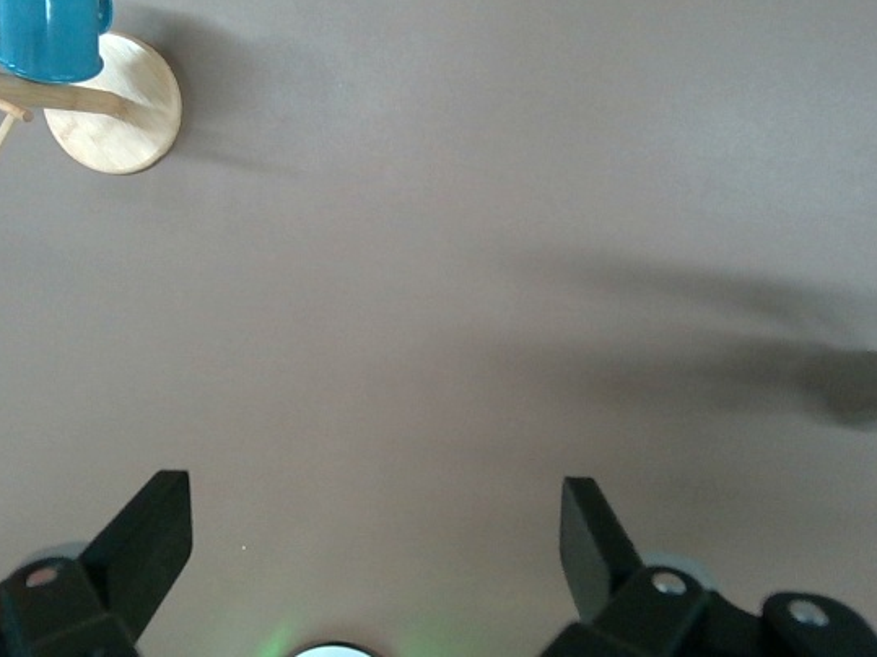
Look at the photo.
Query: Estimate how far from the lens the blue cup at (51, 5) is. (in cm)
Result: around 43.7cm
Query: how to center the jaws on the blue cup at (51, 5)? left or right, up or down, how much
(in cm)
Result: 24.6cm left and 22.5cm up
